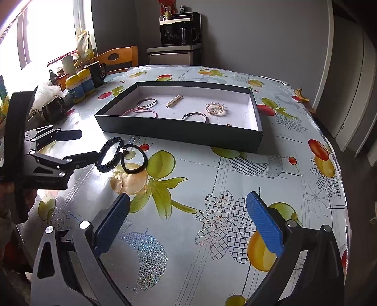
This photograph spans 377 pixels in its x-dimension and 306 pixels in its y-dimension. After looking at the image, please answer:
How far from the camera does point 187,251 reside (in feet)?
0.40

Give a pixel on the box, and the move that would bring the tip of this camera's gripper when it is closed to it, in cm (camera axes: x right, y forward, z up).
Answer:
[179, 134], offset (-1.2, 8.8, 6.6)

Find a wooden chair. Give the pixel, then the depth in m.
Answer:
[118, 57], 0.692 m

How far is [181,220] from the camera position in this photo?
0.14 metres

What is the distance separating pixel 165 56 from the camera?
97.6 centimetres

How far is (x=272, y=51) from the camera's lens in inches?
35.84

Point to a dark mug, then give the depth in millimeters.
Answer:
(98, 73), 484 millimeters

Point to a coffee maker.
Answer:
[179,29]

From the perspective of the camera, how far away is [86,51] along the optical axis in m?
0.68

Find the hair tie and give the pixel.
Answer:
(134, 161)

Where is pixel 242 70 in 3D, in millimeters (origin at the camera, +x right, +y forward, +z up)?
(544, 1173, 822)

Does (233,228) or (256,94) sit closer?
(233,228)

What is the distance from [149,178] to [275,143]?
0.21m

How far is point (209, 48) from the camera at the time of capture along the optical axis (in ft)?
3.67

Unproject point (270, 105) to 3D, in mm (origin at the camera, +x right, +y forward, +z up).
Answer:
(218, 317, 128)

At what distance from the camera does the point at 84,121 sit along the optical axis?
1.012ft

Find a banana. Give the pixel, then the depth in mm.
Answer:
(303,98), 816 mm

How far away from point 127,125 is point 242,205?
0.21 metres

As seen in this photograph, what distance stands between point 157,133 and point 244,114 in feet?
0.59

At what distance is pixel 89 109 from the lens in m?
0.35

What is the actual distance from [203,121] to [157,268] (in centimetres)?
23.7

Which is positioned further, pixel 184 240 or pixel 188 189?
pixel 188 189

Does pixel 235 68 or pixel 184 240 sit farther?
pixel 235 68
